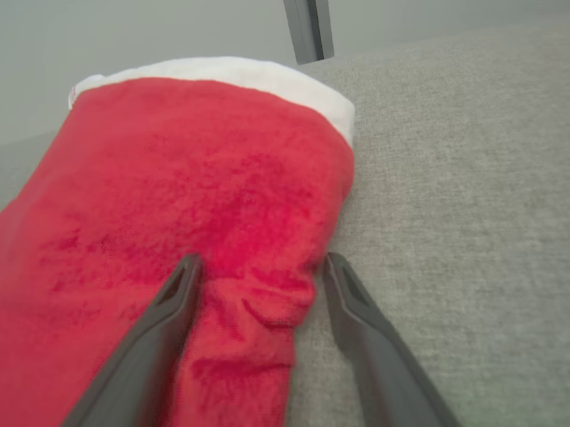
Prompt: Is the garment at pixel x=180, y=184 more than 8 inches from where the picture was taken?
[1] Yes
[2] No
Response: 2

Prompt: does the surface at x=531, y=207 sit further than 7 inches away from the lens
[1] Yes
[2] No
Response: 2

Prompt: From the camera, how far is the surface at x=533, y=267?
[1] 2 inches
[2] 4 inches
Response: 2

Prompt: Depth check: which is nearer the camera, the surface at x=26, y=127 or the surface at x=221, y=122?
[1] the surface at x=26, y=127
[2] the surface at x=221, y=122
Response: 2

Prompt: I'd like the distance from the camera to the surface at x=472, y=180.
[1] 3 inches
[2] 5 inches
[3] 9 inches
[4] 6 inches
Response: 2

